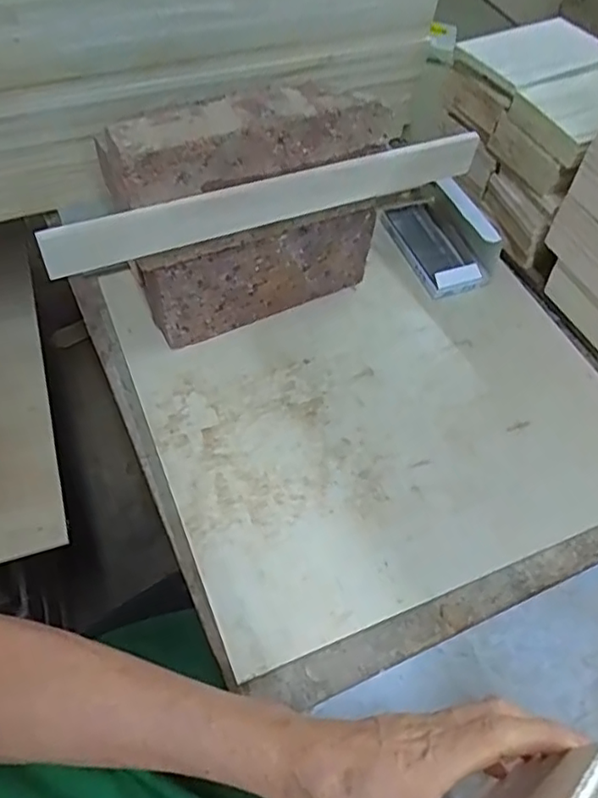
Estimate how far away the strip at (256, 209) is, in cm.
46.9
